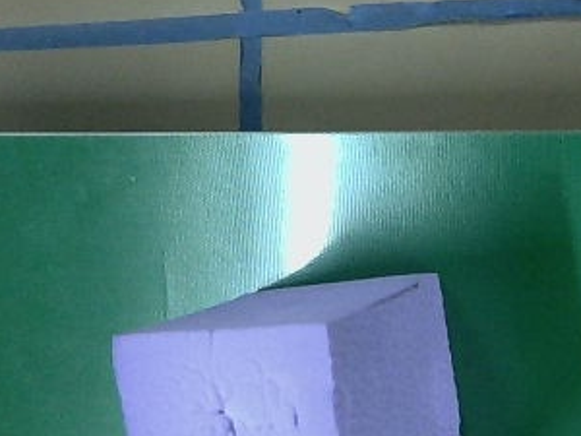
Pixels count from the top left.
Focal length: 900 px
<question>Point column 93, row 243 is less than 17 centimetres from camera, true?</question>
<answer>Nope.</answer>
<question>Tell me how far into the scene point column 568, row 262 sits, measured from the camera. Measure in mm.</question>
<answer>215 millimetres.</answer>
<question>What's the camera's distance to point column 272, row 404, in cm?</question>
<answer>19.1 centimetres.</answer>
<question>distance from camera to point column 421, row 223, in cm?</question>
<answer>23.2 centimetres.</answer>
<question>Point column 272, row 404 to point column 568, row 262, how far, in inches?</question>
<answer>3.1 inches.</answer>
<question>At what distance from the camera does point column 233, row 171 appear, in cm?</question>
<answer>25.8 centimetres.</answer>
